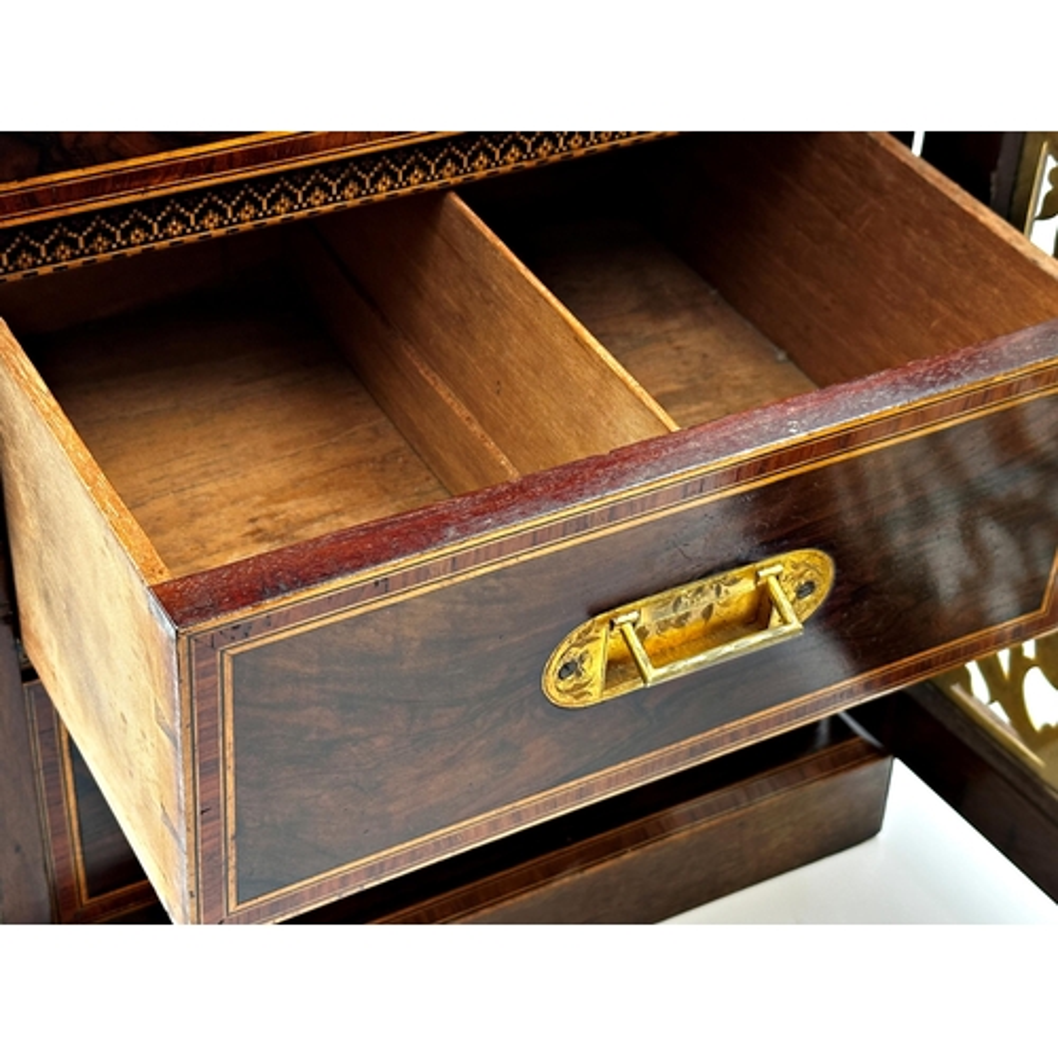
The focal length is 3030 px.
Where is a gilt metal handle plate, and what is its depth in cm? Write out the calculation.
Pixel: (688, 629)
Edges: (544, 684), (832, 574)
Apparent size = √((832 − 544)² + (684 − 574)²) = 308 px
Real size ≈ 9.0 cm
Distance = focal length × real size ÷ apparent size = 3030 × 9.0 ÷ 308 = 88.5 cm
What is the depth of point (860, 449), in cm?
87.3
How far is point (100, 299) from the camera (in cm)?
105.8
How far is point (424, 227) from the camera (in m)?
0.997
